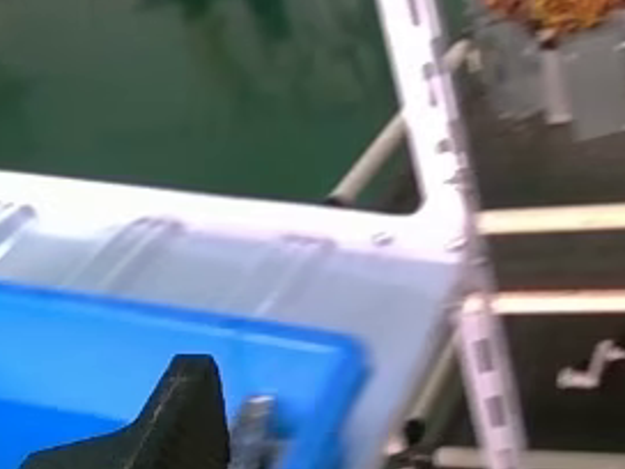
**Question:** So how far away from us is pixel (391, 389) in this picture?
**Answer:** 0.527 m

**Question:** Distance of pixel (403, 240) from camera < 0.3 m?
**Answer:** no

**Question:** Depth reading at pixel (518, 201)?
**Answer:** 1.330 m

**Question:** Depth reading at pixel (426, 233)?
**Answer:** 0.649 m

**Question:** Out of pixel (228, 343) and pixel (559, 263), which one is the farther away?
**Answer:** pixel (559, 263)

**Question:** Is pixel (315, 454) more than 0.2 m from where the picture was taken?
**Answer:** yes

